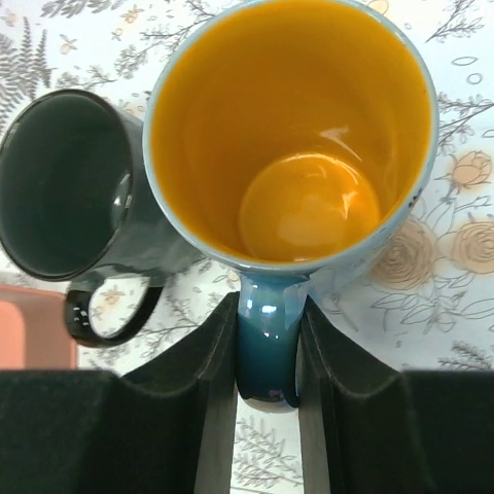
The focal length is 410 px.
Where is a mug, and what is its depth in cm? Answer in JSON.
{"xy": [77, 216], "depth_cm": 24.1}
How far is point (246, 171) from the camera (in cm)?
16.8
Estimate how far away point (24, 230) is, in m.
0.21
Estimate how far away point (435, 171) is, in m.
0.21
